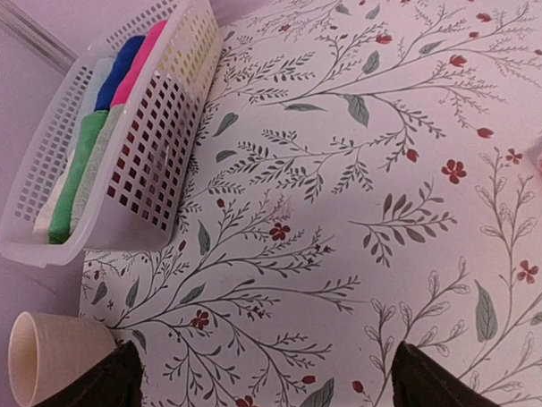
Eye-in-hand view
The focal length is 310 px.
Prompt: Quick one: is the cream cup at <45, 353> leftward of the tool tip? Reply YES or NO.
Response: YES

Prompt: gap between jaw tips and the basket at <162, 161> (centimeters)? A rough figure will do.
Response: Around 19 cm

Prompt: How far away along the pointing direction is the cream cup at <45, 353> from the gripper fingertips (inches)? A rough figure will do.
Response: Around 2 in

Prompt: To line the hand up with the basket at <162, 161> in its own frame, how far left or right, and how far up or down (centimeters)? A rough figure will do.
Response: 8 cm left, then 2 cm up

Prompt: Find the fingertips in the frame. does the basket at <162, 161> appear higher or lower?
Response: Higher

